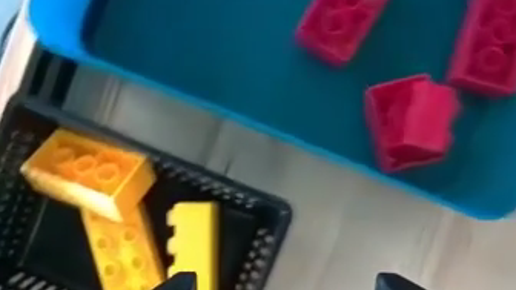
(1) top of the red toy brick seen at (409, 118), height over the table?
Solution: 5.2 cm
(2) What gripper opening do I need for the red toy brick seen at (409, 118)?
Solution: 5.0 cm
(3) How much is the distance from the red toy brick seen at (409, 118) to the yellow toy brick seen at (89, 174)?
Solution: 16.9 cm
